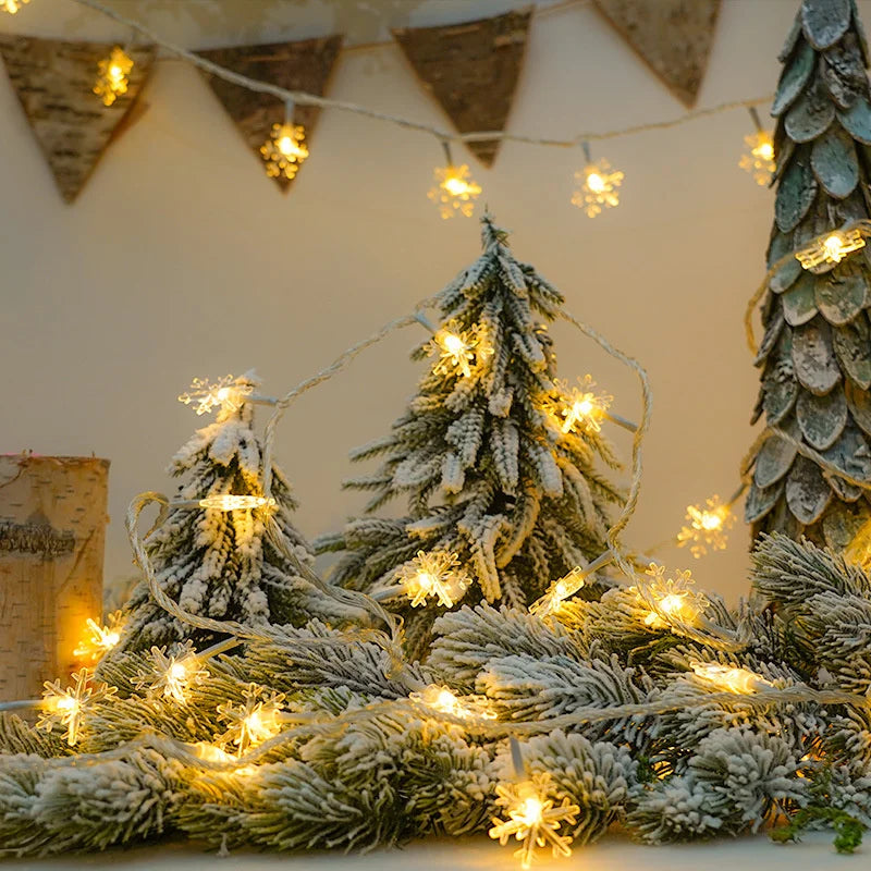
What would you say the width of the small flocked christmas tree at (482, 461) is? 5.6 inches
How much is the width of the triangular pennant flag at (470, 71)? 3.0 inches
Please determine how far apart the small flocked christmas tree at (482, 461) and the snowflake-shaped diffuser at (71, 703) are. 9.9 inches
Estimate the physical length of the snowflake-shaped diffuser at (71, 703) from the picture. 1.4 inches
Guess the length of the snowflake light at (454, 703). 1.5 inches
